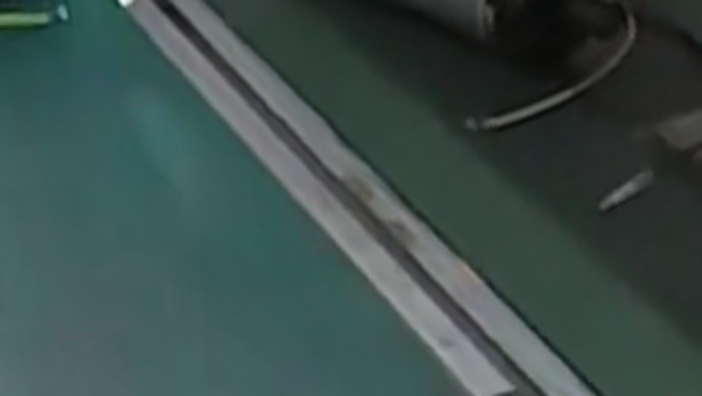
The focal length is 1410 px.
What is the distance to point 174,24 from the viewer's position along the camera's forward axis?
34.95 inches

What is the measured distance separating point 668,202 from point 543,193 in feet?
0.221

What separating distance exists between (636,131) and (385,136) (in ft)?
0.484

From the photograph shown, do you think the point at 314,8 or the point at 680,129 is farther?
the point at 314,8

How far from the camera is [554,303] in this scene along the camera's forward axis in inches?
24.38

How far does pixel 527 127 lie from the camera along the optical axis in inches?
30.72

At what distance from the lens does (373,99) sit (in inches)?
33.75

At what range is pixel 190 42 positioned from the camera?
0.866 m

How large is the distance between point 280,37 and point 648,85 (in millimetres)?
257

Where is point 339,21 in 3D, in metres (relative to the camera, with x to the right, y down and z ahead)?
(-0.007, -0.114, 0.911)

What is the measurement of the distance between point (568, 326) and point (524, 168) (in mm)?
170

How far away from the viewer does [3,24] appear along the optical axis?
848mm

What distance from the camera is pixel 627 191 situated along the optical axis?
0.714 metres

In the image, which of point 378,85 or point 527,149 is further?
point 378,85

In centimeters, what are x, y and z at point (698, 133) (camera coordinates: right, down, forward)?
(19.1, -3.5, 77.1)

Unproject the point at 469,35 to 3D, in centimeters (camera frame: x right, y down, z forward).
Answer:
(7.0, -9.6, 83.4)

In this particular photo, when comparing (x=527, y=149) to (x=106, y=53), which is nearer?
(x=527, y=149)

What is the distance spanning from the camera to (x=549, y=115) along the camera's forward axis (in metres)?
0.790

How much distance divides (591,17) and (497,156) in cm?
11.8

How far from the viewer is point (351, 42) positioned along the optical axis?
2.942 feet

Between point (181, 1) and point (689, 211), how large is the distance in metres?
0.372
